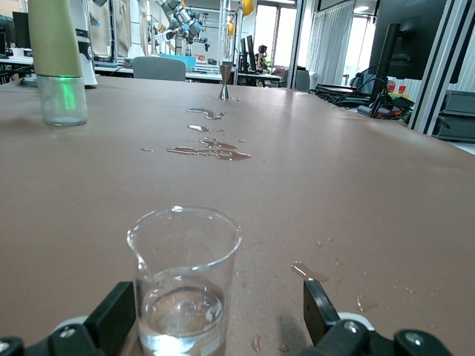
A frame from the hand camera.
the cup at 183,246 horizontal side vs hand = left
